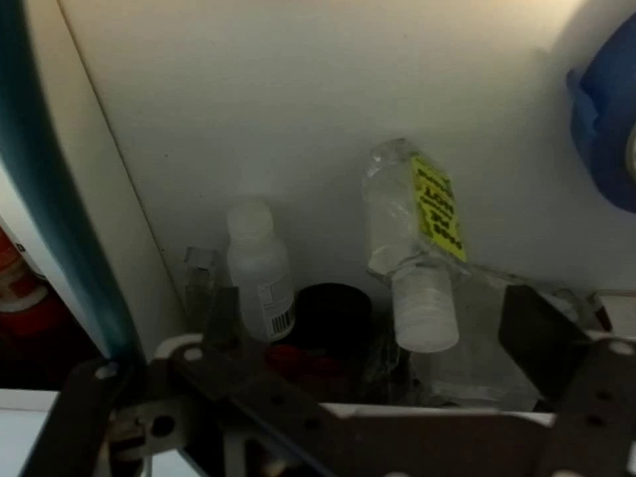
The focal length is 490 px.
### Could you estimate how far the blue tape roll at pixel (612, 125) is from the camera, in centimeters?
Somewhere near 19.2cm.

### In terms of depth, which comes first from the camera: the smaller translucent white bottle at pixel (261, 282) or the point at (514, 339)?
Should be the point at (514, 339).

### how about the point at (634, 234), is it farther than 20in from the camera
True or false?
false

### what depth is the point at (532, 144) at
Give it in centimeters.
About 23.4cm.

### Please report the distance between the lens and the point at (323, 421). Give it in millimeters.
Its depth is about 85mm.

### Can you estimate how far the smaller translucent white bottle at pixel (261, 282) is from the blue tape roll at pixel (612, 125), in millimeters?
About 168mm, straight-line.

